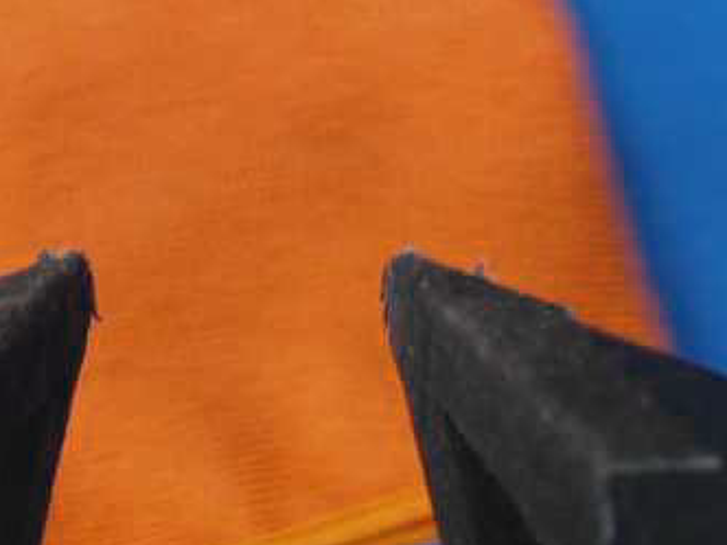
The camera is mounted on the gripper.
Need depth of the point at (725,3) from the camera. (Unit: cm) Roughly 26.6 cm.
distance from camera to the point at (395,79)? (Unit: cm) About 26.1 cm from the camera.
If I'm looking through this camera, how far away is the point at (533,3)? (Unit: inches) Looks like 10.5 in.
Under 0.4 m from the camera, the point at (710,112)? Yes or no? Yes
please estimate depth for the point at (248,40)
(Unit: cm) Roughly 26.3 cm.
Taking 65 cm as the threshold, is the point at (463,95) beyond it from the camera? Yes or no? No
